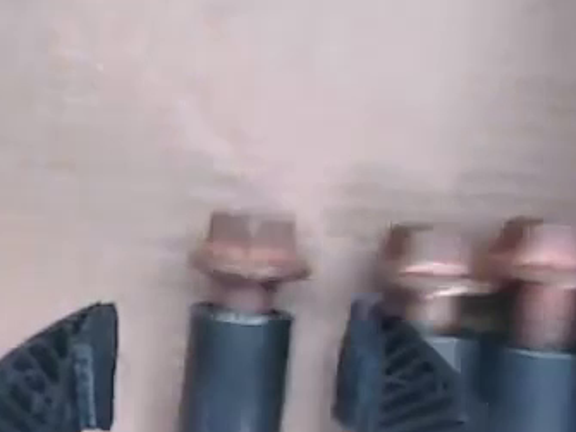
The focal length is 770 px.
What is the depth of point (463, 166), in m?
0.142
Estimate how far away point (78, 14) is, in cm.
15.2
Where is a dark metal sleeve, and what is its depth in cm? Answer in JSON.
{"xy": [238, 353], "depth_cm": 12.6}
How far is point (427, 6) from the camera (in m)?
0.143
